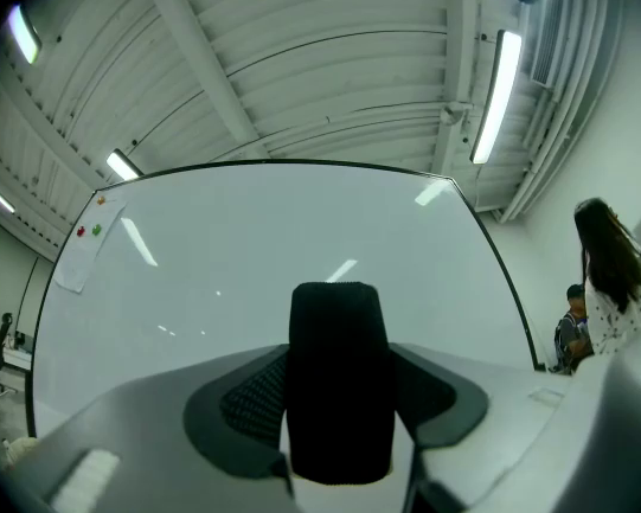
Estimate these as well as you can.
- How much distance separates the camera from pixel <297, 241>?
A: 260 mm
B: 122 mm
- A
- Can you estimate how far pixel <376, 190> is from pixel <297, 241>?
A: 461 mm
B: 125 mm
C: 299 mm
D: 193 mm
- D
- i need the depth for the eraser located at <340, 377>
A: 61 mm
B: 42 mm
C: 88 mm
D: 126 mm
- C
- hey which is further back, pixel <376, 190> or pixel <455, 331>
A: pixel <455, 331>
B: pixel <376, 190>
- B
- Between pixel <232, 271> and the eraser located at <340, 377>, how far is it?
A: 731 mm
B: 304 mm
C: 471 mm
D: 196 mm
- D
- For this image, determine the depth of pixel <479, 140>.
A: 244 mm
B: 380 mm
C: 593 mm
D: 924 mm
- D
- does the camera sit more than 2600 mm from pixel <303, 155>
A: Yes
B: No
- B
- Work out how far pixel <371, 156> is from the camera's viewpoint.
A: 380 mm
B: 197 mm
C: 1418 mm
D: 734 mm
- C
